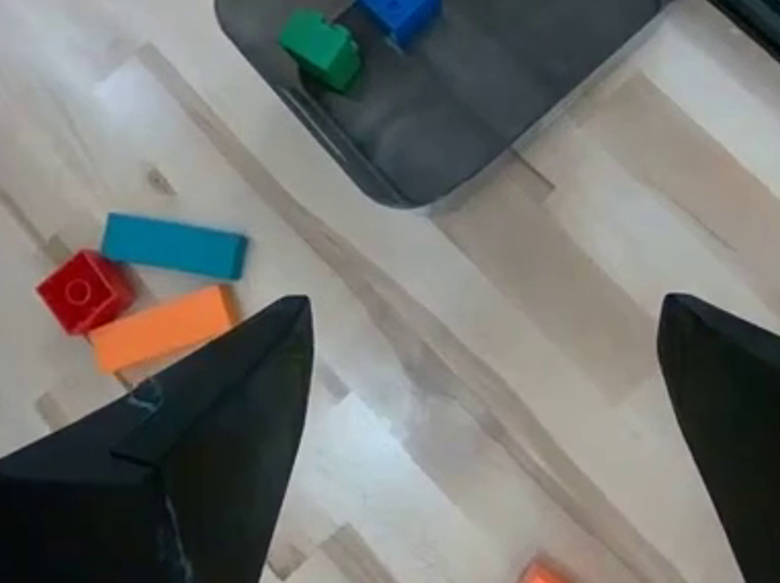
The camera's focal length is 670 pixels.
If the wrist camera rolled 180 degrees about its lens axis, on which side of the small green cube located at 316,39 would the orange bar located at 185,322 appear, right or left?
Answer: right
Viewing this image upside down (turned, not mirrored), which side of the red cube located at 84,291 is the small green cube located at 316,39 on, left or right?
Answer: left
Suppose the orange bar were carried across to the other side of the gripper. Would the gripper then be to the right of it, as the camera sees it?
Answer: no
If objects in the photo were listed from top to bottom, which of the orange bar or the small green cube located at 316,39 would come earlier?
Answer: the small green cube
